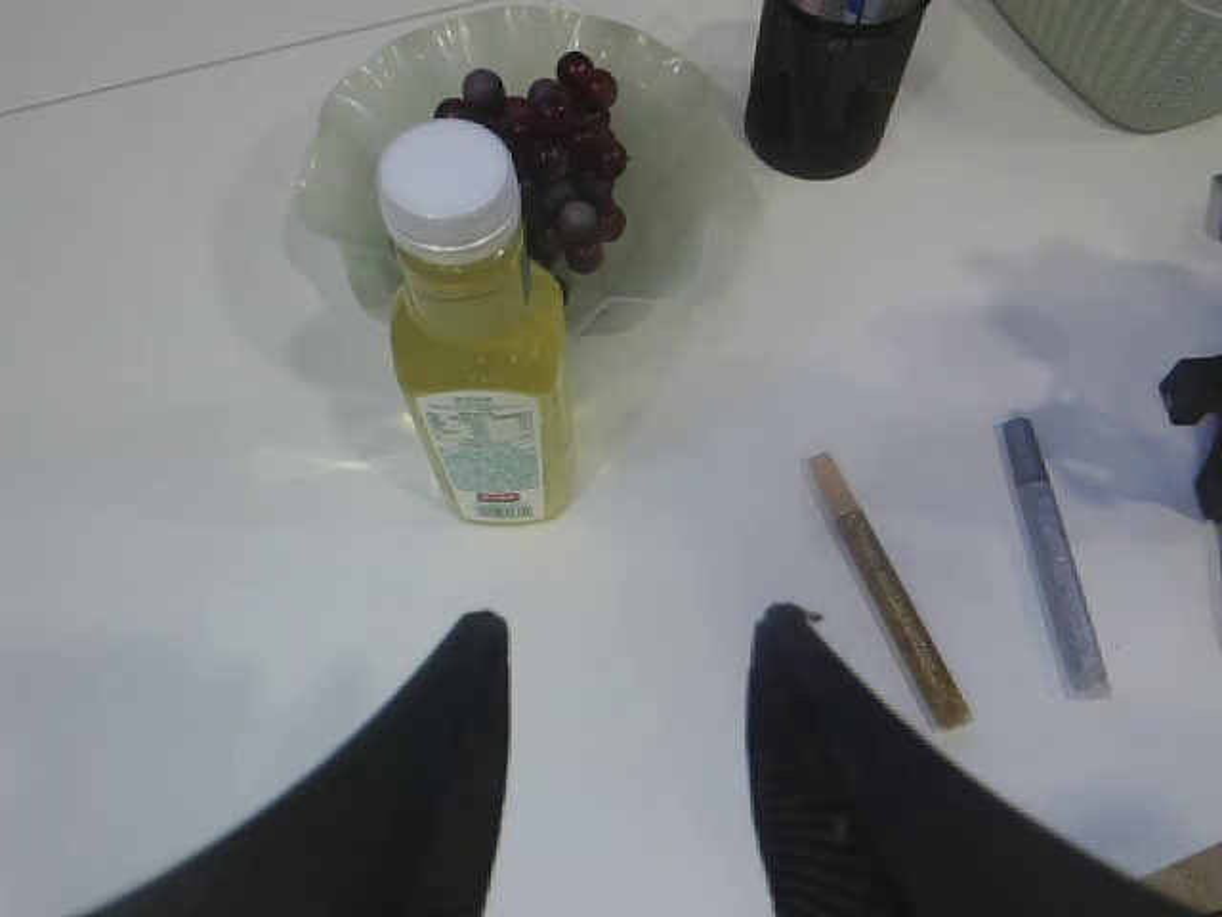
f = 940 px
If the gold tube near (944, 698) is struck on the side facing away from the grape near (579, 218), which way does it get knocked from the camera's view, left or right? left
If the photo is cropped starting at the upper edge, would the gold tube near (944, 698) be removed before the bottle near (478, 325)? no
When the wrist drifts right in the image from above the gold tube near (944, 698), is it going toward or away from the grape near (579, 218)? away from
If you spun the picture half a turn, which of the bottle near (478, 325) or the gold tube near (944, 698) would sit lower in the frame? the bottle
